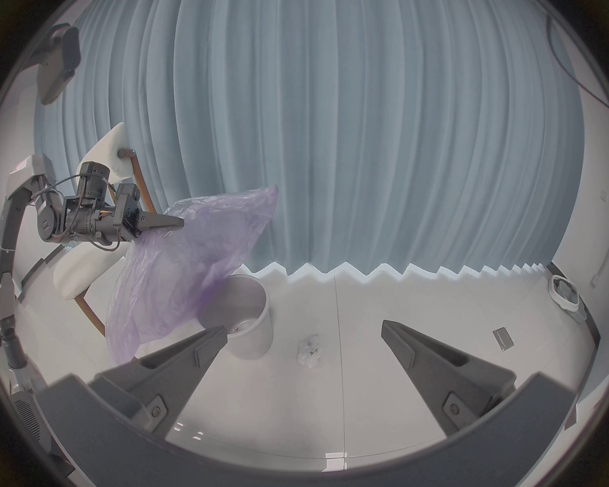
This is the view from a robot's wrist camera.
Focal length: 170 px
| which nearer the surface at (348, 236) vs the surface at (164, 239) | The surface at (164, 239) |
| the surface at (316, 138) depth (from camera) | 538 millimeters |
| distance camera to the surface at (312, 363) | 474 millimeters |
| estimated depth of the surface at (243, 362) | 484 millimeters |
| distance between the surface at (249, 268) and the surface at (243, 362) | 467 millimeters |
